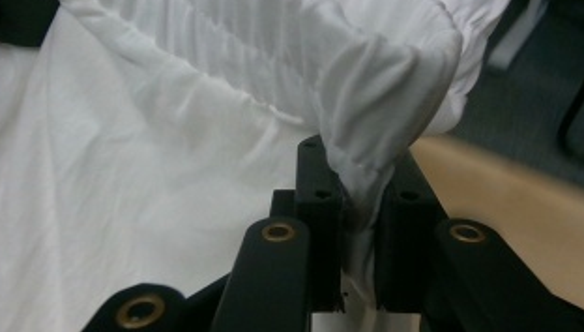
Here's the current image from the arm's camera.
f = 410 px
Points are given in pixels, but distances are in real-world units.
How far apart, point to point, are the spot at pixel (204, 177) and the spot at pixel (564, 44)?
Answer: approx. 176.4 centimeters
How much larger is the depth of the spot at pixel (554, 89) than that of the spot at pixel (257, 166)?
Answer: approx. 118.0 centimeters
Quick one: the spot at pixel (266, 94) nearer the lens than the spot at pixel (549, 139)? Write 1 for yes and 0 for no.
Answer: 1
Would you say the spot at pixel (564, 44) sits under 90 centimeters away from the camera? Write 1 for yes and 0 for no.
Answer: 0
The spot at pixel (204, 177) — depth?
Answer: approx. 13.7 centimeters
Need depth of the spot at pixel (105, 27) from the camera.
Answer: approx. 15.4 centimeters
